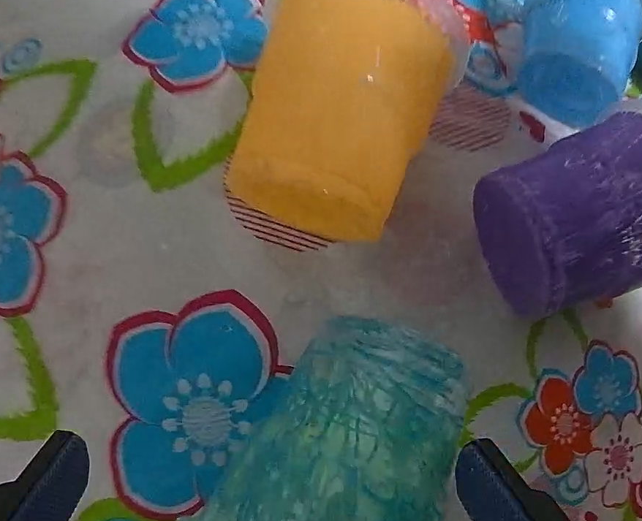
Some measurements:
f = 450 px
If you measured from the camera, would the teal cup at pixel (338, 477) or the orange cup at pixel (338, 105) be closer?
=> the teal cup
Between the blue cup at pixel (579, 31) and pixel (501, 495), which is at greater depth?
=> the blue cup at pixel (579, 31)
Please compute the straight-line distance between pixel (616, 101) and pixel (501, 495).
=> about 17.4cm
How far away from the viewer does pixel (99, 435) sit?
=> about 14.6cm
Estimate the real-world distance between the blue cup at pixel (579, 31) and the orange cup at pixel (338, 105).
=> about 12.7cm
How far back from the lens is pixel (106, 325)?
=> about 15.8cm
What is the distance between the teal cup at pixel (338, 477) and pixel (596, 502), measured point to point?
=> about 14.6cm
